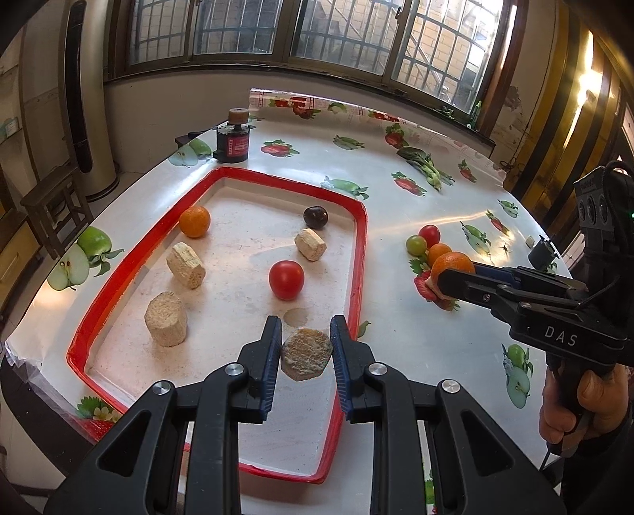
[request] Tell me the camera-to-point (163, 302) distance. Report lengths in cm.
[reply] about 16.2cm
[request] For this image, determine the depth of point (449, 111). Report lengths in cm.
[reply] about 106.7cm
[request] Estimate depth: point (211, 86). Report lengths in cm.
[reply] about 113.8cm
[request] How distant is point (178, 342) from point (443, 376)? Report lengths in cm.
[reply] about 23.7cm
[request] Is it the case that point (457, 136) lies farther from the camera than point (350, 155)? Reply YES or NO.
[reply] YES
